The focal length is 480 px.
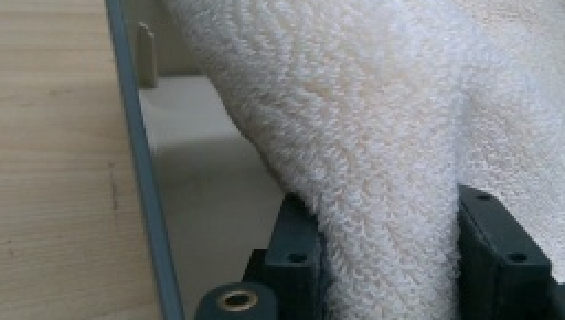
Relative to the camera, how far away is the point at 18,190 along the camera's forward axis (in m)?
0.235

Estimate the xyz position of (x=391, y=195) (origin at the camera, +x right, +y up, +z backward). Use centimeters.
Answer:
(2.0, -0.6, -8.5)

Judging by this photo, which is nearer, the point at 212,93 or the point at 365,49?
the point at 365,49

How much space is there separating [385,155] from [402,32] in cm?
2.7

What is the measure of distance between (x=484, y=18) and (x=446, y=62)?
78mm

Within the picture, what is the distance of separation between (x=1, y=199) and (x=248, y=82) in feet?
0.618

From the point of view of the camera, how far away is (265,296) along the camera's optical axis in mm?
70

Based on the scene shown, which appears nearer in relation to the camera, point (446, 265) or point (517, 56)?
point (446, 265)

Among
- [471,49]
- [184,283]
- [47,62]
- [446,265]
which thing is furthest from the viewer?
[47,62]

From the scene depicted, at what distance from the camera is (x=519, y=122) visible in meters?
0.123

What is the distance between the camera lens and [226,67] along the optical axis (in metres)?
0.091

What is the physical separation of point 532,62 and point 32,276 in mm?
214

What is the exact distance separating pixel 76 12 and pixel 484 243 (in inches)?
12.62

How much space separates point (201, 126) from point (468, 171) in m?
0.193

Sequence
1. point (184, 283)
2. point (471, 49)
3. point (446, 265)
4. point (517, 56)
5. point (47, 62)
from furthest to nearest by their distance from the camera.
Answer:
point (47, 62) > point (184, 283) > point (517, 56) > point (471, 49) > point (446, 265)

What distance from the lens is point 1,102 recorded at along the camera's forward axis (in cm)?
26.8

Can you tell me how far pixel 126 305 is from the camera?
20.8 centimetres

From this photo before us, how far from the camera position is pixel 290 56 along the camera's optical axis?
0.292 ft

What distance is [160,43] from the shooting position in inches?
11.13

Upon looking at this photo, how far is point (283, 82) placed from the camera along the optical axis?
88 millimetres

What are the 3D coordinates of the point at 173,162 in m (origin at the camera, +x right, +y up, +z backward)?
(-0.057, -0.002, -0.262)

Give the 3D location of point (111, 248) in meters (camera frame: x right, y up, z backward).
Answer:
(-0.077, -0.040, -0.225)

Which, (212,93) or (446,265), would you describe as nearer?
(446,265)
